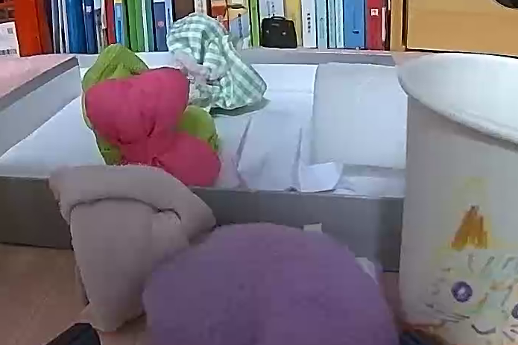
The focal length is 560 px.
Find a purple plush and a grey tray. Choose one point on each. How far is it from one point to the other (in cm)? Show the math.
Purple plush: pixel (275, 321), depth ≈ 14.6 cm
Grey tray: pixel (14, 202), depth ≈ 21.9 cm
Difference across the image ≈ 11.1 cm
Depth difference = 21.9 - 14.6 = 7.3 cm
Straight-line distance = sqrt(difference across the image^2 + depth difference^2) = sqrt(11.1^2 + 7.3^2) = 13.3 cm
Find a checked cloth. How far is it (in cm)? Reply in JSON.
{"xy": [215, 68], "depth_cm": 34.4}
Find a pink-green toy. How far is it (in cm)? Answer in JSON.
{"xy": [148, 127], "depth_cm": 22.5}
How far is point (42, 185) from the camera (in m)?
0.213
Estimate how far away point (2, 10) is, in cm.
53.5
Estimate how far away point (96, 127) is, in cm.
22.7
